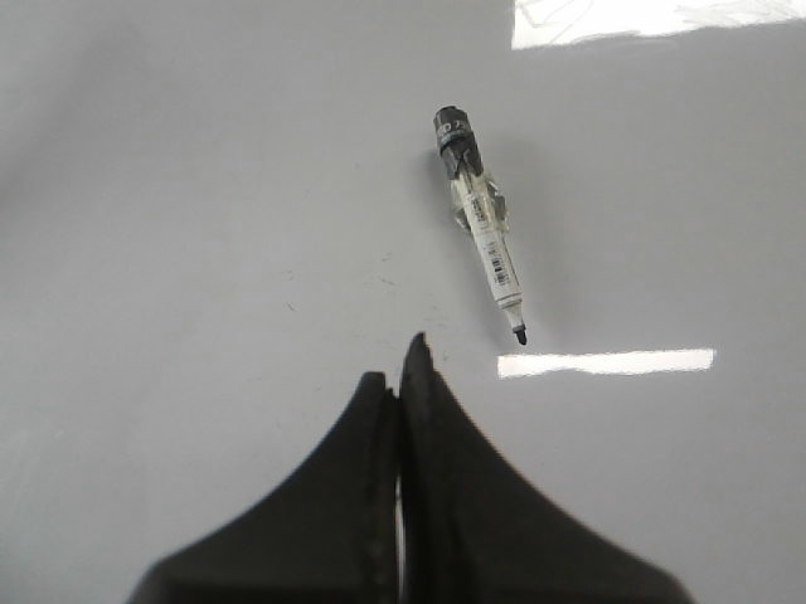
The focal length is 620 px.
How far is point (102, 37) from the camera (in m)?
0.404
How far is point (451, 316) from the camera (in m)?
0.347
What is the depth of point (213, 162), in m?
0.379
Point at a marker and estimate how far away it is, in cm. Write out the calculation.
Position in the image: (480, 206)
Edges: (437, 113), (521, 302)
Size in pixels = sqrt((521 - 437)^2 + (302 - 113)^2) = 207 px
True size ≈ 11.2 cm
Depth = focal length * true size / size in pixels = 620 * 11.2 / 207 = 33.5 cm
